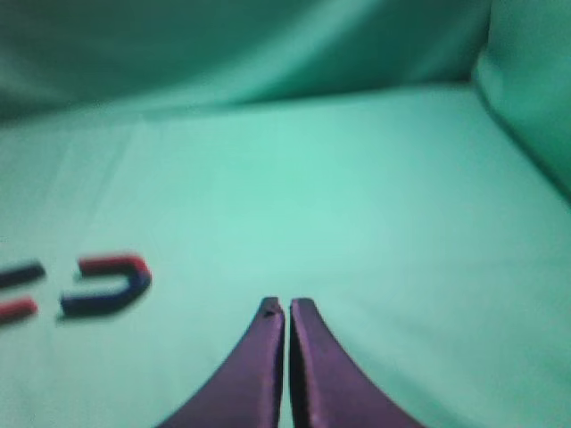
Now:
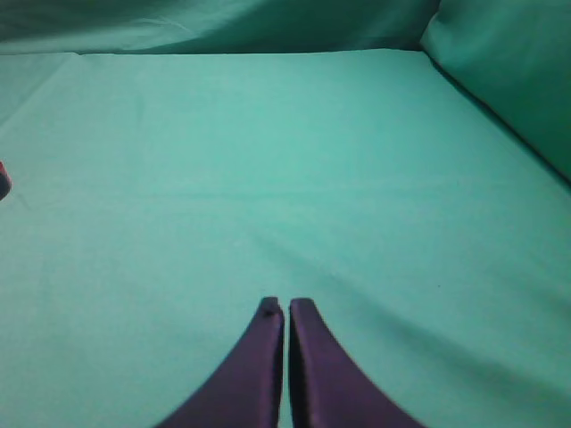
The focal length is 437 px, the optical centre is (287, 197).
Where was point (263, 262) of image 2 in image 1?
hidden
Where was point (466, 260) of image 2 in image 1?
[526, 389]
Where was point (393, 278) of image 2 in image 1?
[460, 413]
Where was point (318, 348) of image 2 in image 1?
on the gripper
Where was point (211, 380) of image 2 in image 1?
on the gripper
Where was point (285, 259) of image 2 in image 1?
hidden
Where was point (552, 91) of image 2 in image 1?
out of view
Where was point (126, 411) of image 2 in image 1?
out of view
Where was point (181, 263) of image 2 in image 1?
hidden
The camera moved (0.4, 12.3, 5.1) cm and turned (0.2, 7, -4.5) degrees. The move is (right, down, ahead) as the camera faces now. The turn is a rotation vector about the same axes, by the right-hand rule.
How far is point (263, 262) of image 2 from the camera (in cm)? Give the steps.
Same point in image 1: hidden, so can't triangulate
Estimated depth ≈ 32.5 cm
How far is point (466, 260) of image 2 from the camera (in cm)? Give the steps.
Same point in image 1: (526, 389)
Lens distortion: small
With the camera's turn undone = (526, 389) rotated by (-0.2, -7, 4.5) degrees = (446, 396)
Disparity in y = 396 − 260 = 136 px
Pixels from centre = 396 − 197 = 199 px
Depth = (focal length × move down − pixels from centre × move ahead) / disparity = (437 × 12.3 − 199 × 5.1) / 136 = (5375.1 − 1014.9) / 136 = 4360.2 / 136 = 32.1 cm
